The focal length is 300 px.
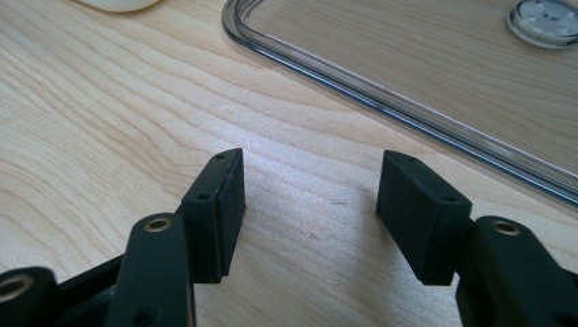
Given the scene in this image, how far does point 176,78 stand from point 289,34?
62 millimetres

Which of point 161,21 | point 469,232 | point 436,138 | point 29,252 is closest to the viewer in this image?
point 469,232

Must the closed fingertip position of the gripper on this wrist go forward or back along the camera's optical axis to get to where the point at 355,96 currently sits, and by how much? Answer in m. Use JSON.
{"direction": "forward", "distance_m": 0.021}

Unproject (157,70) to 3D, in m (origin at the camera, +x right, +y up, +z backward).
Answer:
(-0.063, 0.045, -0.142)

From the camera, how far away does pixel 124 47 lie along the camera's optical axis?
0.149m

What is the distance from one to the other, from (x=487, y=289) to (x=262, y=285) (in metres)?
0.062

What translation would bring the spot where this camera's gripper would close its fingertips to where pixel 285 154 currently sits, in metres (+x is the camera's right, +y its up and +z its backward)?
(-0.010, 0.010, -0.006)

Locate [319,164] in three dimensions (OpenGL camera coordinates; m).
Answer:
(0.012, 0.000, -0.116)

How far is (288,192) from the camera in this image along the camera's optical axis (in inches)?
4.34

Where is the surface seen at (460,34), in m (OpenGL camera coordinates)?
(0.090, 0.067, -0.154)

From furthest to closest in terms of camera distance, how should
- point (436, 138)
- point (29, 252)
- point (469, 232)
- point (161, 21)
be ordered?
point (161, 21), point (436, 138), point (29, 252), point (469, 232)

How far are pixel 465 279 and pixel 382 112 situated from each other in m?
0.080

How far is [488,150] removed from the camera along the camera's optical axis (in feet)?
0.392

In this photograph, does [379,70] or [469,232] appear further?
[379,70]

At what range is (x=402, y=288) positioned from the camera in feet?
0.308

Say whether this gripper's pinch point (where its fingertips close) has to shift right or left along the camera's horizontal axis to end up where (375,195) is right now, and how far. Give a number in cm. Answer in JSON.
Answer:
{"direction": "right", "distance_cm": 2.3}

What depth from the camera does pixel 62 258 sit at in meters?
0.098

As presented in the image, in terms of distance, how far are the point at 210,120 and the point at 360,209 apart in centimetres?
7.1

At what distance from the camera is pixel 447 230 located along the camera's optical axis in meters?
0.068

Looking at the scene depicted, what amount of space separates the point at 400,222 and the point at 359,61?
90 mm

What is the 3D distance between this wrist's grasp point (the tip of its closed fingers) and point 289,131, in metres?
0.024

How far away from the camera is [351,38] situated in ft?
0.500

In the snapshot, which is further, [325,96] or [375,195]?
[325,96]

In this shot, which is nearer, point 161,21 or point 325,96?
point 325,96

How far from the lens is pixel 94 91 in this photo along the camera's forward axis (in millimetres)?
134

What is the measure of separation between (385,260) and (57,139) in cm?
13.6

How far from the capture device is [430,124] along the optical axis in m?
0.126
